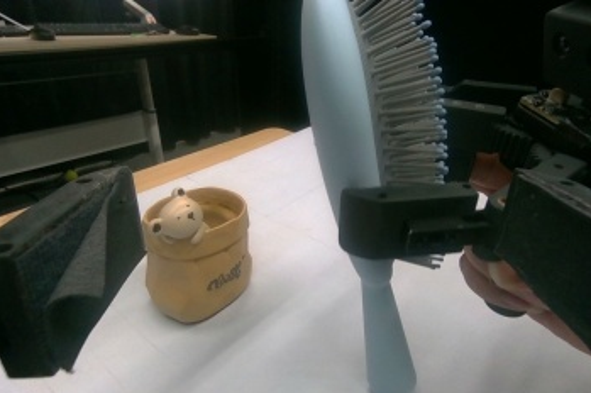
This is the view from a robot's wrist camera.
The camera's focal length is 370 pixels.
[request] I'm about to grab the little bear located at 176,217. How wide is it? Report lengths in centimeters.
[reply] Roughly 3.3cm.
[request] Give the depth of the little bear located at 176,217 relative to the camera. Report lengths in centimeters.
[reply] The little bear located at 176,217 sits about 22.9cm away.
